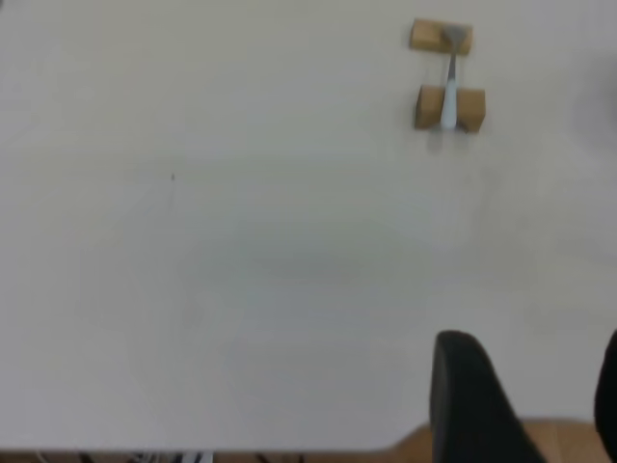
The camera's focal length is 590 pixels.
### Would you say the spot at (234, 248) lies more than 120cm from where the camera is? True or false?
False

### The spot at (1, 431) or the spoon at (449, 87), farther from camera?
spoon at (449, 87)

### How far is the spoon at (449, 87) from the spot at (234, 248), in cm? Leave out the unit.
24.7

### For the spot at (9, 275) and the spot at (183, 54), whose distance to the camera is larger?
spot at (183, 54)

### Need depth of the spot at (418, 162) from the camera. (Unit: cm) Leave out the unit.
55.5

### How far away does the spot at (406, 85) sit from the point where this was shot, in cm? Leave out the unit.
59.1

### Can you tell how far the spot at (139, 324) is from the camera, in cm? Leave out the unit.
49.7

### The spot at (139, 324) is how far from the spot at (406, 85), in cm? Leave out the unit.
34.1

